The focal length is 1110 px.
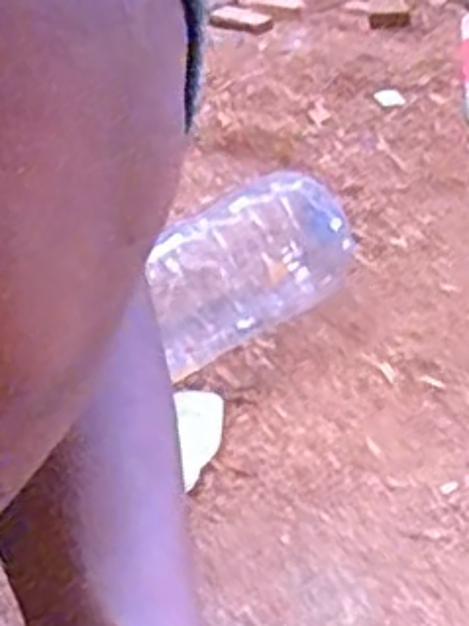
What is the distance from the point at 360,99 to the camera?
984mm

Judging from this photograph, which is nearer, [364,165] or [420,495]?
[420,495]

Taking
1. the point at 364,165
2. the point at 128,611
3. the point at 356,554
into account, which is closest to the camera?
the point at 128,611

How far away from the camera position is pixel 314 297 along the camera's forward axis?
0.736m

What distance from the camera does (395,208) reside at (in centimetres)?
85.7

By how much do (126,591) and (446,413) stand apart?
0.381 m

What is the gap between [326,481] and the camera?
651 millimetres

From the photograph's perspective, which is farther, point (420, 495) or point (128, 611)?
point (420, 495)

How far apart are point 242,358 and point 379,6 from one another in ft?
1.718

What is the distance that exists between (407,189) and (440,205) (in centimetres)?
3.3

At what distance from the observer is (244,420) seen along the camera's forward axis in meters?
0.683

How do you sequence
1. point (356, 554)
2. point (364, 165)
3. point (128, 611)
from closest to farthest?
1. point (128, 611)
2. point (356, 554)
3. point (364, 165)

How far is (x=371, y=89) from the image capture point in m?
0.993

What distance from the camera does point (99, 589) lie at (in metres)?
0.344

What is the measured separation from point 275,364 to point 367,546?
0.153 m

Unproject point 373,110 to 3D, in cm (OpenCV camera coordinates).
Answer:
(12.1, -17.5, 96.5)

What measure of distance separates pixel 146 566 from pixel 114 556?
0.037 feet

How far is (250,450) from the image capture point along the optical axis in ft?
2.183

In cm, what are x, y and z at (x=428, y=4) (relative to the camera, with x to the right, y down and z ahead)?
(19.2, -30.4, 109.8)

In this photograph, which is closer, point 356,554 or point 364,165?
point 356,554

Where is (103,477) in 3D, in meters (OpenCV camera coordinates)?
(-0.042, 0.053, 0.362)

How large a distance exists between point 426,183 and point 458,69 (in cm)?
17.4

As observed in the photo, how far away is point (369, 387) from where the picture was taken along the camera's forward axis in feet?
2.332
